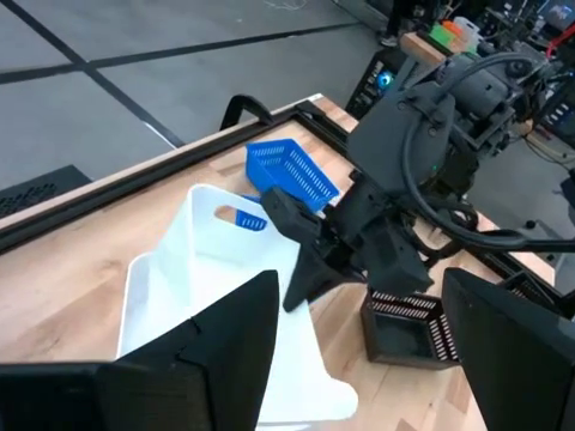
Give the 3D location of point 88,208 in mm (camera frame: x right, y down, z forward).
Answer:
(-262, -9, 538)

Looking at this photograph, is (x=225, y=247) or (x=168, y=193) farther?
(x=168, y=193)

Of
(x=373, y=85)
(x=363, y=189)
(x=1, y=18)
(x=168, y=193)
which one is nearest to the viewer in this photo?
(x=363, y=189)

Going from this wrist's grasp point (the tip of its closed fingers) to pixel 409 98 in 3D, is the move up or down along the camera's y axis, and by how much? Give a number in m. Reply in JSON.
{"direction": "up", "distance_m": 0.104}

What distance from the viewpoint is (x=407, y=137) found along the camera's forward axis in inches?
10.53

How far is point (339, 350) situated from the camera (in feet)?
1.767

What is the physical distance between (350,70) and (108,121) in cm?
235.1

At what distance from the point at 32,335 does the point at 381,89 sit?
103.30 inches

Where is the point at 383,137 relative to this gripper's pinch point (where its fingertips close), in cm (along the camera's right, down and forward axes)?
(5.0, -7.8, 17.2)

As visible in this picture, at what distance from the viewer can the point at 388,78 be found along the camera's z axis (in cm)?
261.0

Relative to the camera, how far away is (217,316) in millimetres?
77

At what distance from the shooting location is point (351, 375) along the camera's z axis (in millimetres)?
519

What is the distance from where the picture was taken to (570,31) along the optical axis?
7.456 feet

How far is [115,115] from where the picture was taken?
6.279 feet

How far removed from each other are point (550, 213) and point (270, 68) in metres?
2.511

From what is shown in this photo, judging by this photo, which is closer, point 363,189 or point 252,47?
point 363,189

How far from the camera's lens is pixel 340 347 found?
1.780ft

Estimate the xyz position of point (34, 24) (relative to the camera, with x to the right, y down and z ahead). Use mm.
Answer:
(-1313, -996, 2150)

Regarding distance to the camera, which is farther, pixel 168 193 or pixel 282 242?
pixel 168 193

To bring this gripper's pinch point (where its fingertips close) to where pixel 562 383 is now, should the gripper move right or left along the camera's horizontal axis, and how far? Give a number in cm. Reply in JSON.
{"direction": "right", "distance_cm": 2.2}

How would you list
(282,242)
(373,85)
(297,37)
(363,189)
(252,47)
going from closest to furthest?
1. (363,189)
2. (282,242)
3. (373,85)
4. (252,47)
5. (297,37)

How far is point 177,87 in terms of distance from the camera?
88.87 inches

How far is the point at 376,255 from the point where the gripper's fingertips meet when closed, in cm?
22.2

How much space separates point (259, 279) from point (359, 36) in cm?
479.7

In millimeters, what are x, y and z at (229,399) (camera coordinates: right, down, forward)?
(-10, 33, 69)

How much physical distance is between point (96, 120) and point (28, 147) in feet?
1.070

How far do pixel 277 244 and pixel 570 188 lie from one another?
2.839m
